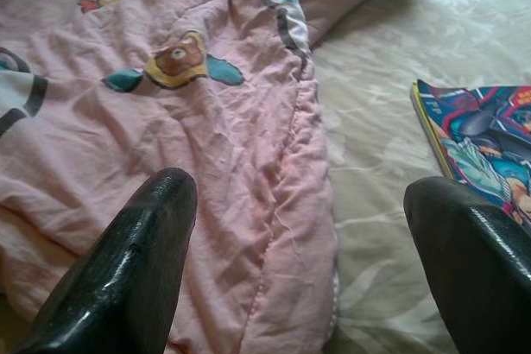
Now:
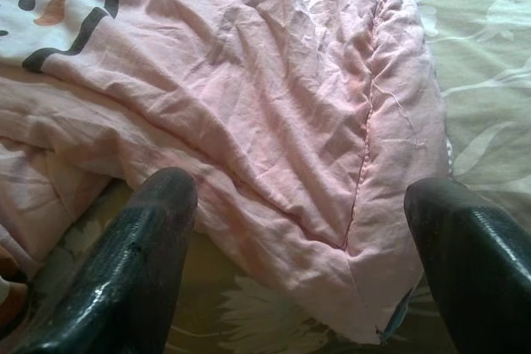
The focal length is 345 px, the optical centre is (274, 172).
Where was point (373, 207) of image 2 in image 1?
[258, 345]
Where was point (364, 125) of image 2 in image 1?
[262, 254]
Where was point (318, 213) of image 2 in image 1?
[206, 345]
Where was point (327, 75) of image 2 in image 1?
[236, 198]
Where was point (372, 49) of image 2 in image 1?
[279, 179]
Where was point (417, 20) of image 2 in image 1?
[322, 155]
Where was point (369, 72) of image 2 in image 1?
[273, 200]
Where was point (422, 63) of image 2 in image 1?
[319, 200]
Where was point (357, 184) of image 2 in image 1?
[249, 315]
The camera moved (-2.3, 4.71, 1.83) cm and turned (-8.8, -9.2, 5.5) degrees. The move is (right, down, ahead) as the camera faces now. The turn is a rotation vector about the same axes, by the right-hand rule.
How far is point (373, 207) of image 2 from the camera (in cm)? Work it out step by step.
Match in image 1: (258, 345)
Lens distortion: small
Without the rotation = (258, 345) rotated by (8.8, 9.2, -5.5) degrees = (326, 282)
Disparity in y = 282 - 207 = 75 px
Pixels from centre = 282 - 172 = 110 px
Depth = (focal length * move down - pixels from centre * move ahead) / disparity = (345 * 4.71 - 110 * 1.83) / 75 = (1624.95 - 201.3) / 75 = 1423.65 / 75 = 19.0 cm
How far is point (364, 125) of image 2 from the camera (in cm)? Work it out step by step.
Match in image 1: (262, 254)
Lens distortion: small
Without the rotation = (262, 254) rotated by (8.8, 9.2, -5.5) degrees = (323, 198)
Disparity in y = 198 - 125 = 73 px
Pixels from centre = 198 - 172 = 26 px
Depth = (focal length * move down - pixels from centre * move ahead) / disparity = (345 * 4.71 - 26 * 1.83) / 73 = (1624.95 - 47.58) / 73 = 1577.37 / 73 = 21.6 cm
